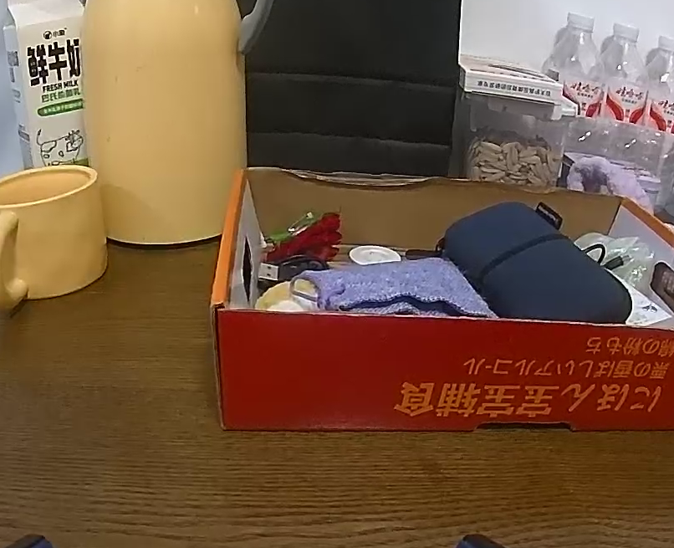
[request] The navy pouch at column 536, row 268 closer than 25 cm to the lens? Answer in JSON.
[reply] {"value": false}
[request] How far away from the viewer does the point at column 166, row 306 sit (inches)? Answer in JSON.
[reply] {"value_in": 16.7}
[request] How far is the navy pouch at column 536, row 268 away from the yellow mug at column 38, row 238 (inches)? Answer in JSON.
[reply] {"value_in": 12.9}
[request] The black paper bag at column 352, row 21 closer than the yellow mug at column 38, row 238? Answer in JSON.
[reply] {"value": false}
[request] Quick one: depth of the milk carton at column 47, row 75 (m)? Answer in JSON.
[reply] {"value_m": 0.537}
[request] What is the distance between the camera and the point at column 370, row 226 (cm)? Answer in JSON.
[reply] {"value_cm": 50.8}
